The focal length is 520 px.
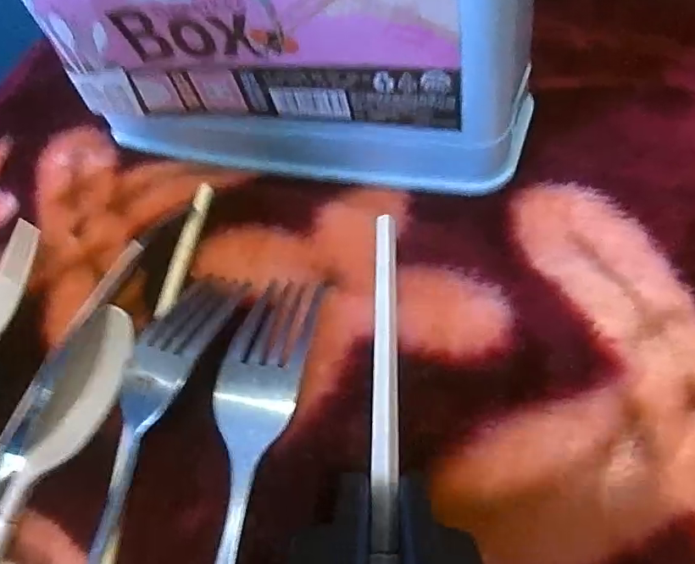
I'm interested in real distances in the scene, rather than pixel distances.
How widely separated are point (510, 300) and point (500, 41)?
0.241 feet

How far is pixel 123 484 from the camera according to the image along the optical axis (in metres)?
0.133

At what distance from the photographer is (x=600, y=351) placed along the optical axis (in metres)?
0.132

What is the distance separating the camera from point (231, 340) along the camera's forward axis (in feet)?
0.499

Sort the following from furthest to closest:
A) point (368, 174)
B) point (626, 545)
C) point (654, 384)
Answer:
point (368, 174) > point (654, 384) > point (626, 545)

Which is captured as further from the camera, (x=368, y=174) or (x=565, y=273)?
(x=368, y=174)

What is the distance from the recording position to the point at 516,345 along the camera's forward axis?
0.448ft

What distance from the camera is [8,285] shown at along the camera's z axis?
176mm

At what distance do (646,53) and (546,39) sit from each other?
49mm

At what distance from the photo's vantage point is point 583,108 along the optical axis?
0.610 ft

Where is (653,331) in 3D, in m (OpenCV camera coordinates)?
(0.090, 0.012, 0.133)

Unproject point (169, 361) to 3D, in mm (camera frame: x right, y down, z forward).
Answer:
(-50, 21, 140)

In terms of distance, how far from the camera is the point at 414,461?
124 mm

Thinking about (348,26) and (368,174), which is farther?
(368,174)

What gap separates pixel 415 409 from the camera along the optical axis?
132 millimetres

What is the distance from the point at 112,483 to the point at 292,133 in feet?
0.418

